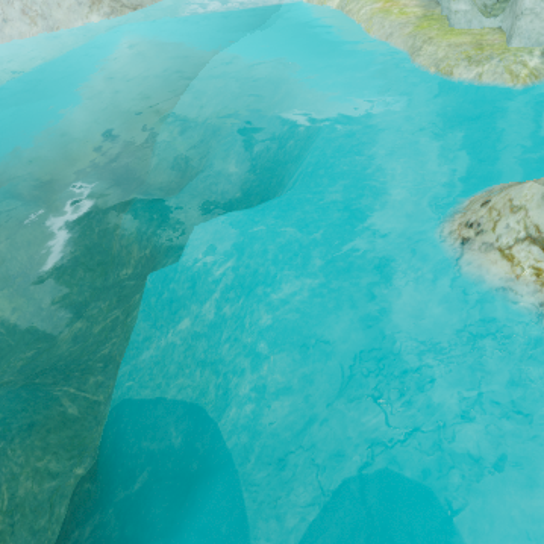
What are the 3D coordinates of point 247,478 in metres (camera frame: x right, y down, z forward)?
(-0.31, 2.95, 6.91)

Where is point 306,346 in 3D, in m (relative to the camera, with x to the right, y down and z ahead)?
(0.59, 1.17, 7.61)

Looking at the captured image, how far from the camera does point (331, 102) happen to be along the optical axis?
1558 centimetres

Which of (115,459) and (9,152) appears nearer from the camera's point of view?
(115,459)

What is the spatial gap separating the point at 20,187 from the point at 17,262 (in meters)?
4.45

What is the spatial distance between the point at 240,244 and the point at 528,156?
6.34 metres

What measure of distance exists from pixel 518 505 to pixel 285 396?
142 inches

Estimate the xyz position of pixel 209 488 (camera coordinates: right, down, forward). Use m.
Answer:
(-0.89, 3.24, 7.26)

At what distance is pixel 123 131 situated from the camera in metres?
27.9

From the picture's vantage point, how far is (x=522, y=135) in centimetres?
1065

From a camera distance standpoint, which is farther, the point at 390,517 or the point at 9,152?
the point at 9,152

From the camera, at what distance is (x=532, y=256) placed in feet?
22.0

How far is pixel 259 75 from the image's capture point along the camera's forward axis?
21.1 meters

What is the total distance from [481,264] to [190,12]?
33856 mm

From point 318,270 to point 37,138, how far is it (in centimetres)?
2358

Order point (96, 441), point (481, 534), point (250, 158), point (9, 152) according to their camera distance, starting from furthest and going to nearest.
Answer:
point (9, 152) → point (250, 158) → point (96, 441) → point (481, 534)

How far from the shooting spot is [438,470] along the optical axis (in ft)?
17.1

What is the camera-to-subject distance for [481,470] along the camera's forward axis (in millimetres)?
5095

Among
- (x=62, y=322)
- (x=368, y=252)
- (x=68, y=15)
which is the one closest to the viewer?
(x=368, y=252)

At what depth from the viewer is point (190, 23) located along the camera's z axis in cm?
3363

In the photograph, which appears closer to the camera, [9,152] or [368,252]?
[368,252]

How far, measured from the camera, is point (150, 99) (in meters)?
30.4

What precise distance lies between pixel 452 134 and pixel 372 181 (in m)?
2.69
